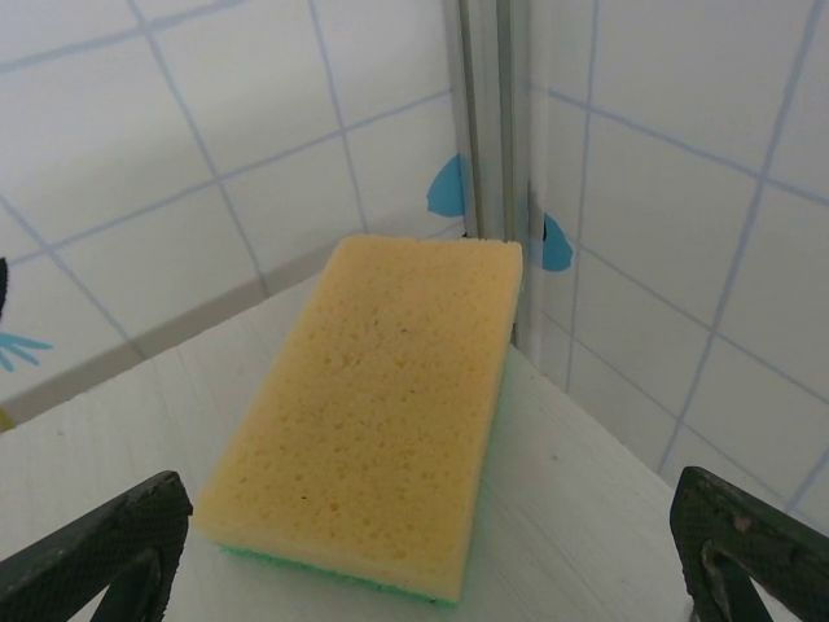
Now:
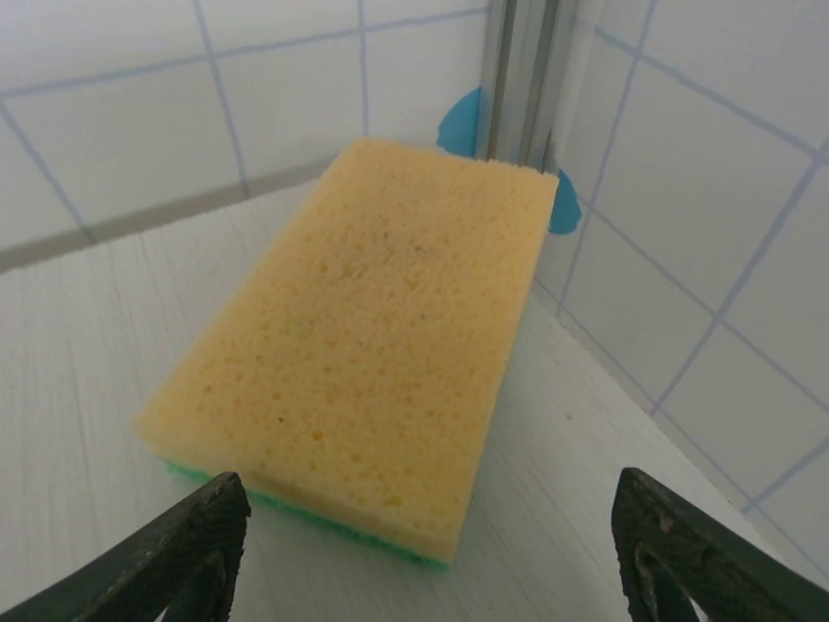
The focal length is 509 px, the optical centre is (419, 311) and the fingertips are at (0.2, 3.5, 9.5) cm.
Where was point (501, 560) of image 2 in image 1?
[505, 594]
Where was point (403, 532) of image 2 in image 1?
[412, 579]
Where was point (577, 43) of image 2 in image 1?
[535, 104]
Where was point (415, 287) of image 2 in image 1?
[403, 365]
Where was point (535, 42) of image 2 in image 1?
[497, 111]
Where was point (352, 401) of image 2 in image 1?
[360, 473]
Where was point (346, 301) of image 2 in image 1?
[348, 387]
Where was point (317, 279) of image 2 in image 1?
[323, 371]
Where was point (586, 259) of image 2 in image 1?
[585, 291]
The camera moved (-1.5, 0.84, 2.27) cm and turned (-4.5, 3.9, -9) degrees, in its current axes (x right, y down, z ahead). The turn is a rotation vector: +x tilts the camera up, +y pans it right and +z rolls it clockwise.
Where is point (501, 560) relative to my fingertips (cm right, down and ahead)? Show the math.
Match in image 1: (505, 594)
Lens distortion: small
With the camera's turn undone = (505, 594) rotated by (4.5, -3.9, 9) degrees = (427, 549)
Parallax in x = 427 - 501 = -74 px
Pixels from centre = 427 - 419 = 8 px
Depth = (focal length * move right - pixels from centre * move ahead) / parallax = (509 * (-1.5) - 8 * 2.27) / (-74) = (-763.5 - 18.16) / (-74) = -781.66 / (-74) = 10.6 cm
Right of the camera = (x - centre x) * depth / focal length = (501 - 419) * 10.6 / 509 = 1.7 cm
Down from the camera = (y - centre y) * depth / focal length = (560 - 311) * 10.6 / 509 = 5.2 cm
From the fingertips = (right, down, depth) - fingertips = (1.7, 5.2, 10.6) - (0.2, 3.5, 9.5) = (1.5, 1.7, 1.1) cm
Is that point where the fingertips would close? no
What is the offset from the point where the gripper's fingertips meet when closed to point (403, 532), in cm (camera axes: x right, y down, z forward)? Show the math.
Match in image 1: (412, 579)
Lens distortion: small
With the camera's turn undone = (412, 579) rotated by (4.5, -3.9, 9) degrees = (341, 525)
Parallax in x = 341 - 403 = -62 px
Pixels from centre = 341 - 419 = -78 px
Depth = (focal length * move right - pixels from centre * move ahead) / parallax = (509 * (-1.5) - (-78) * 2.27) / (-62) = (-763.5 - (-177.06)) / (-62) = -586.44 / (-62) = 9.5 cm
Right of the camera = (x - centre x) * depth / focal length = (403 - 419) * 9.5 / 509 = -0.3 cm
Down from the camera = (y - centre y) * depth / focal length = (532 - 311) * 9.5 / 509 = 4.1 cm
From the fingertips = (right, down, depth) - fingertips = (-0.3, 4.1, 9.5) - (0.2, 3.5, 9.5) = (-0.5, 0.6, 0.0) cm
Is that point where the fingertips would close? yes
